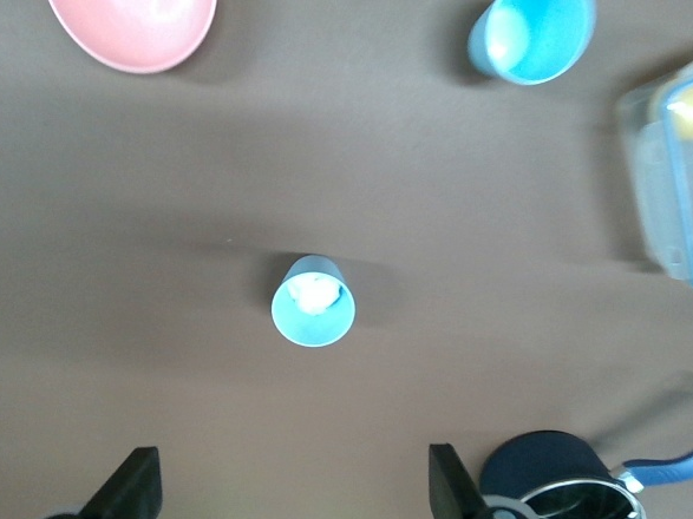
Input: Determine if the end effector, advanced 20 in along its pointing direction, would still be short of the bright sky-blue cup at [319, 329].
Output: nope
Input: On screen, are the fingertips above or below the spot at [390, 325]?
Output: below
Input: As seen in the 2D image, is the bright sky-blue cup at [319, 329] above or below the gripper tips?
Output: above
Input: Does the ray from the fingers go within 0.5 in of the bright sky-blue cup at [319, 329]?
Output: nope
